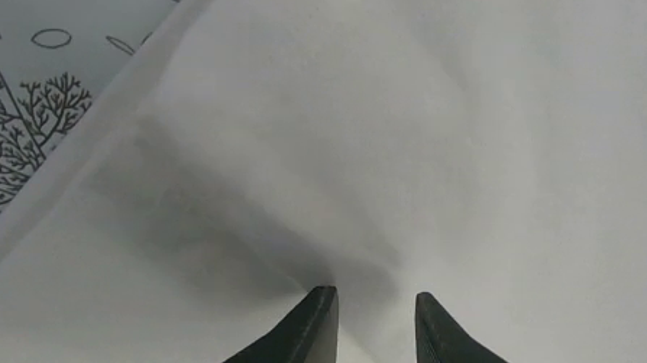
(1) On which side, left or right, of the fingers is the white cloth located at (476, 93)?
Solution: right
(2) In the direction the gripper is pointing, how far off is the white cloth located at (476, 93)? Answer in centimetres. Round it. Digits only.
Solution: 4
